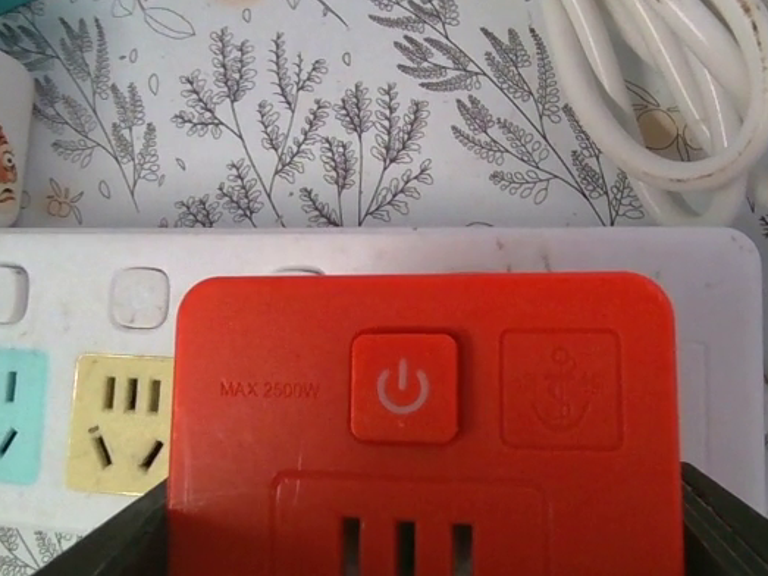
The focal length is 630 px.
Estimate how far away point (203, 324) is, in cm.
7.6
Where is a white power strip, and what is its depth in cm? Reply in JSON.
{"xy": [58, 294], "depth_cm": 16.3}
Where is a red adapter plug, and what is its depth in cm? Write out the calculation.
Position in the image: (425, 468)
Opposite edges: (171, 451), (678, 448)
Apparent size = √((678 − 171)² + (451 − 448)²) = 507 px
Real size ≈ 5.7 cm
Distance from the camera = focal length × real size ÷ apparent size = 630 × 5.7 ÷ 507 = 7.1 cm
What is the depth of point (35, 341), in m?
0.162
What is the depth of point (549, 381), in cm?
6.8
